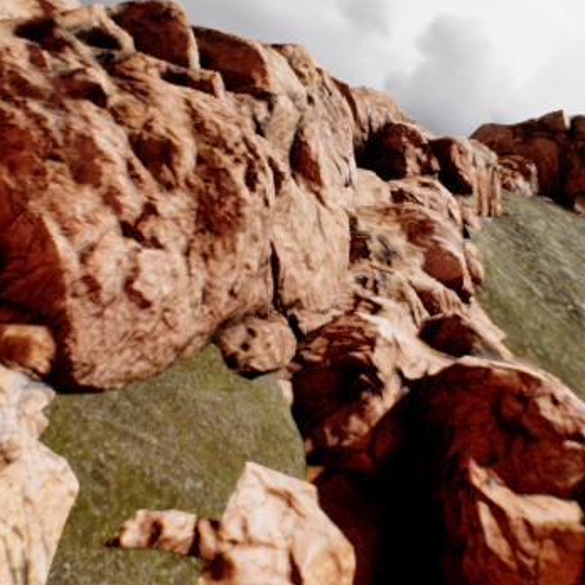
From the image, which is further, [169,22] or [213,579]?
[169,22]

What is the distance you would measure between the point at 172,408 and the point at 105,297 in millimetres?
2449

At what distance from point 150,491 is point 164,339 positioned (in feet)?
9.38

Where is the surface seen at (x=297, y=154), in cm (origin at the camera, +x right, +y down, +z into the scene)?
(21, -496, 1877)

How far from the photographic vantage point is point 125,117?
41.1ft

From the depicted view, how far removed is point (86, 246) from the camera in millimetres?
10682

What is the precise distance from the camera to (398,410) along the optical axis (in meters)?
13.4

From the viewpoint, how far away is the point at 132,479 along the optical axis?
983 cm

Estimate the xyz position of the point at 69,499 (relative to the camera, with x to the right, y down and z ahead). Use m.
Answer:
(-3.24, 2.99, 9.16)

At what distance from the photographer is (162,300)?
1145 cm

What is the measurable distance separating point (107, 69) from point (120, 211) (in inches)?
200

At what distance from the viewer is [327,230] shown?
1872cm

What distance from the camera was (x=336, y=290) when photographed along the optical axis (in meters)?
18.8

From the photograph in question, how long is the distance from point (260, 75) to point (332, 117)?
8.66 m

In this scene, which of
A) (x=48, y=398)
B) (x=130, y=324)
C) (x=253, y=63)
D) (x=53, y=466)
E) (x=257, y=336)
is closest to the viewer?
(x=53, y=466)

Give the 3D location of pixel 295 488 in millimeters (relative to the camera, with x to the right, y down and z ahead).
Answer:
(147, 3706, 11293)

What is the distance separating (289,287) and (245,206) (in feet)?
12.4

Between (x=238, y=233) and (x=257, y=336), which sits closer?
(x=238, y=233)

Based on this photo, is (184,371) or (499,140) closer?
(184,371)

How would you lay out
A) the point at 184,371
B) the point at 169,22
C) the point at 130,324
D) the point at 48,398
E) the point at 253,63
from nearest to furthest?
1. the point at 48,398
2. the point at 130,324
3. the point at 184,371
4. the point at 169,22
5. the point at 253,63

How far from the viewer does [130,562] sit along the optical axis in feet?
29.6

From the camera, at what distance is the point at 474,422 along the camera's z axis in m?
12.1

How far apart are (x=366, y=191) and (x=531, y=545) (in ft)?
76.0
